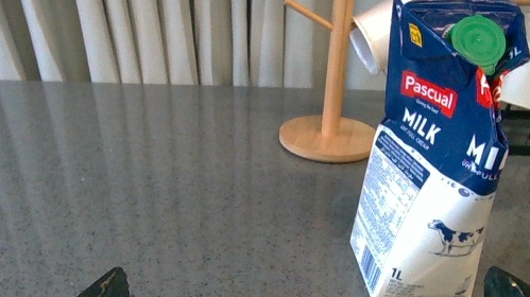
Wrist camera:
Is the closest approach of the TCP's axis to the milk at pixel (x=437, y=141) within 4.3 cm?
No
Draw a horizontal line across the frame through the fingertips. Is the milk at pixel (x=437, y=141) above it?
Yes
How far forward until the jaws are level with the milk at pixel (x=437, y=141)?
15.4 cm
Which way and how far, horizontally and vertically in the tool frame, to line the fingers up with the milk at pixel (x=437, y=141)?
9.6 cm right / 3.5 cm down
